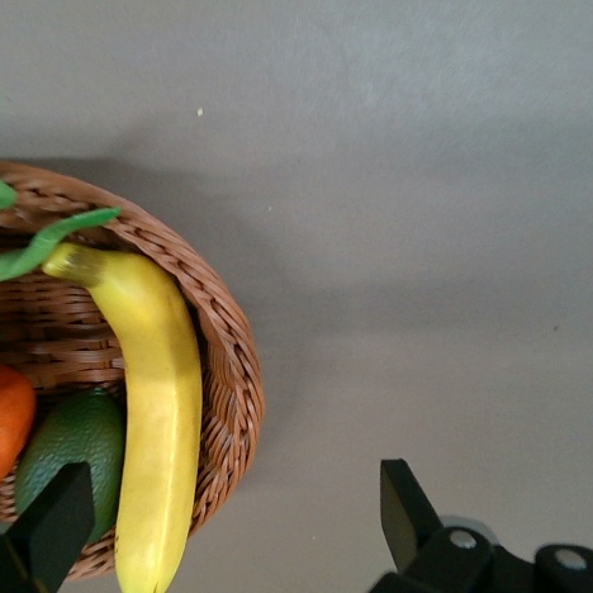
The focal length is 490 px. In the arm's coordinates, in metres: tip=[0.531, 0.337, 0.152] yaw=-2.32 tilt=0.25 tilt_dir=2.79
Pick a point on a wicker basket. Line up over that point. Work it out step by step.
Wicker basket: at (235, 365)
Spot straight below the gripper: (227, 349)
Gap right in the picture ~ 0.003 m
Gap up in the picture ~ -0.009 m
Picture right, in the arm's axes = (cos(yaw), sin(yaw)) = (cos(-2.32), sin(-2.32)) = (-0.681, -0.732)
Picture up, in the arm's axes = (-sin(yaw), cos(yaw)) = (0.732, -0.681)
Move = gap right * picture right + gap up * picture up = 0.003 * (-0.681, -0.732) + (-0.009) * (0.732, -0.681) = (-0.009, 0.004) m
Goal = tip + move = (0.531, 0.337) + (-0.009, 0.004) = (0.522, 0.341) m
Distance to move = sqrt((-0.009)**2 + 0.004**2) = 0.010 m
Already lined up (within 0.02 m)? 0.010 < 0.02, so yes
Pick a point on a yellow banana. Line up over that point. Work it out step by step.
Yellow banana: at (159, 403)
Spot straight below the gripper: (227, 349)
Gap right in the picture ~ -0.037 m
Gap up in the picture ~ -0.029 m
Picture right, in the arm's axes = (cos(yaw), sin(yaw)) = (cos(-2.32), sin(-2.32)) = (-0.681, -0.732)
Picture up, in the arm's axes = (-sin(yaw), cos(yaw)) = (0.732, -0.681)
Move = gap right * picture right + gap up * picture up = -0.037 * (-0.681, -0.732) + (-0.029) * (0.732, -0.681) = (0.004, 0.047) m
Goal = tip + move = (0.531, 0.337) + (0.004, 0.047) = (0.535, 0.384) m
Distance to move = sqrt(0.004**2 + 0.047**2) = 0.047 m
Already lined up (within 0.02 m)? 0.047 >= 0.02, so no
